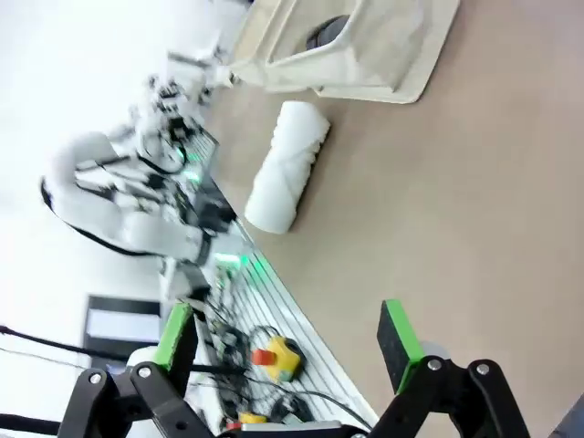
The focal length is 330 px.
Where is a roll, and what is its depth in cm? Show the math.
Pixel: (301, 130)
Opposite edges: (263, 230), (310, 104)
Apparent span = sqrt((310 - 263)**2 + (230 - 104)**2) = 134 px
Actual span ~ 21.0 cm
Depth = focal length * actual span / apparent span = 330 * 21.0 / 134 = 51.7 cm
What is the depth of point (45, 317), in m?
2.533
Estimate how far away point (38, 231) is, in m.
3.401
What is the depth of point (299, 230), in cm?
53.9
